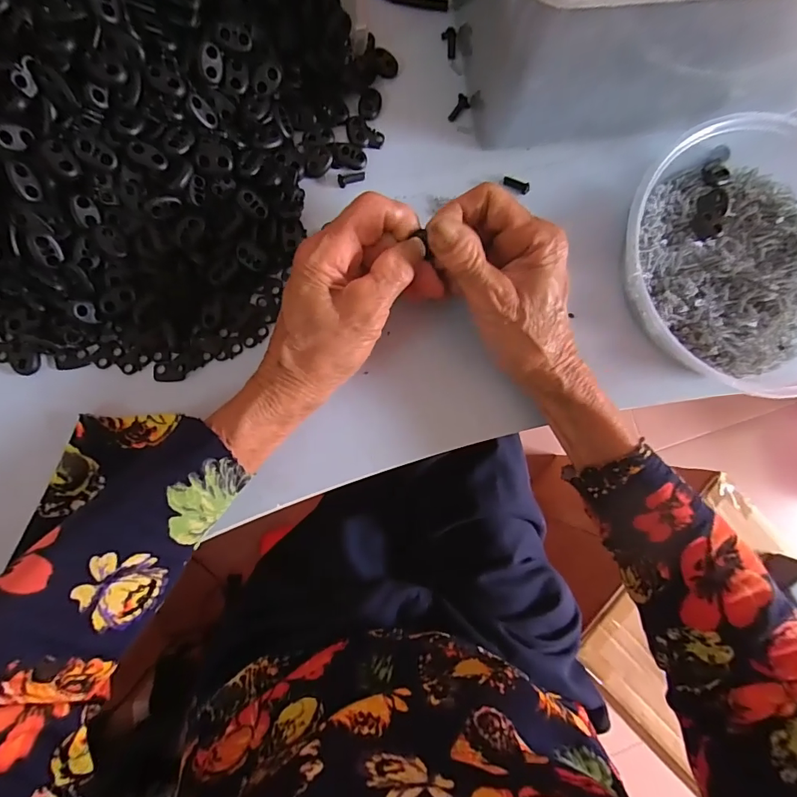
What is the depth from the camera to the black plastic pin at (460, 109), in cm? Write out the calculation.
Opposite edges: (463, 93), (449, 122)
Actual size across the view ~ 2.3 cm
Size in the image = sqrt((463 - 449)**2 + (122 - 93)**2) = 32 px
Focal length ~ 440 px
Depth = focal length * actual size / size in the image = 440 * 2.3 / 32 = 31.6 cm
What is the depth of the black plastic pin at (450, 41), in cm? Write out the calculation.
Opposite edges: (450, 26), (449, 60)
Actual size across the view ~ 2.5 cm
Size in the image = sqrt((450 - 449)**2 + (60 - 26)**2) = 34 px
Depth = focal length * actual size / size in the image = 440 * 2.5 / 34 = 32.4 cm
